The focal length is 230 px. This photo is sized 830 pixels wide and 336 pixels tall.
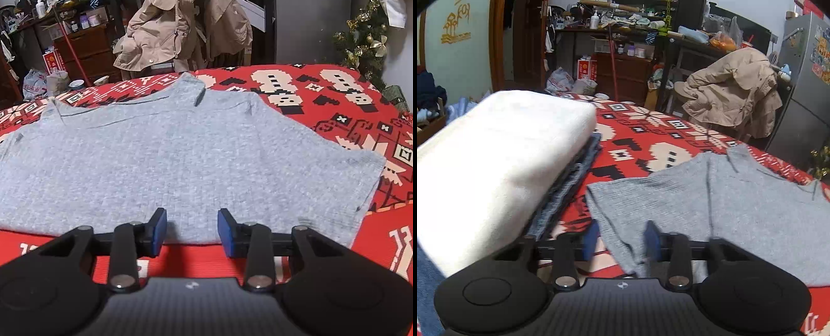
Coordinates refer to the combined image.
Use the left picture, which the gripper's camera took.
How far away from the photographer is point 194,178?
0.210 meters

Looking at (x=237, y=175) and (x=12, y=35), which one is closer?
(x=237, y=175)

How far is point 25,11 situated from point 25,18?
10.2 cm

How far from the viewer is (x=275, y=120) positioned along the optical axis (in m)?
0.259

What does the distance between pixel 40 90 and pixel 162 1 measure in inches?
62.41

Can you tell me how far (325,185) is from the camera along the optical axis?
0.190 meters

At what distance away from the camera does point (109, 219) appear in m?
0.186

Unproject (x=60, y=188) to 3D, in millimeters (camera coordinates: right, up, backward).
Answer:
(-155, -24, -215)

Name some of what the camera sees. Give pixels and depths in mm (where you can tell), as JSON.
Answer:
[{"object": "red patterned bedspread", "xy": [390, 248]}, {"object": "tan coat", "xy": [188, 18], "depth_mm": 710}]

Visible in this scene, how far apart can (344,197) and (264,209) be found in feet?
0.246

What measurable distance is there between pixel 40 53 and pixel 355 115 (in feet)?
8.525

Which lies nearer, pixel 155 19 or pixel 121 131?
pixel 121 131

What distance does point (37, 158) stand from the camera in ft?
0.829

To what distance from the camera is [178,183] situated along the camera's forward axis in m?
0.209

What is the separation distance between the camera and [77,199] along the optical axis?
20.3 centimetres

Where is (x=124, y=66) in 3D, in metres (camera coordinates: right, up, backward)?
(-0.319, 0.398, -0.818)

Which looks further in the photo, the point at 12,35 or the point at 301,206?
the point at 12,35

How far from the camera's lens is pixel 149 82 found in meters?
0.391
